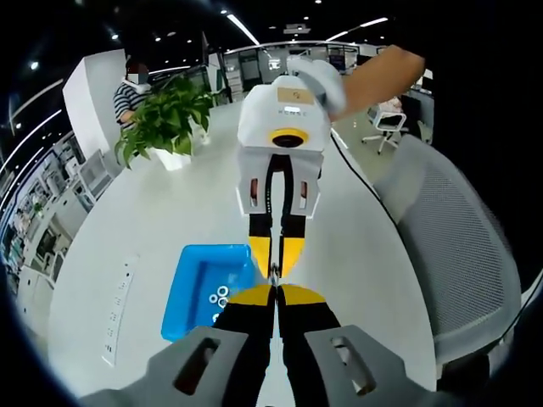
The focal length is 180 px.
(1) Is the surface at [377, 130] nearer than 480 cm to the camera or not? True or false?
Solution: True
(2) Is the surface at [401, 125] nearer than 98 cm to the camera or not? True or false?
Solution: False
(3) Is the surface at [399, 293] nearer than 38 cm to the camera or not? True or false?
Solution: True
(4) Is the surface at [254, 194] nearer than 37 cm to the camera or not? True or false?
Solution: True
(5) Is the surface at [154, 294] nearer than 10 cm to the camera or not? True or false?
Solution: False
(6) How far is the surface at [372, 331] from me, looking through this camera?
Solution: It's roughly 0.178 m from the lens.
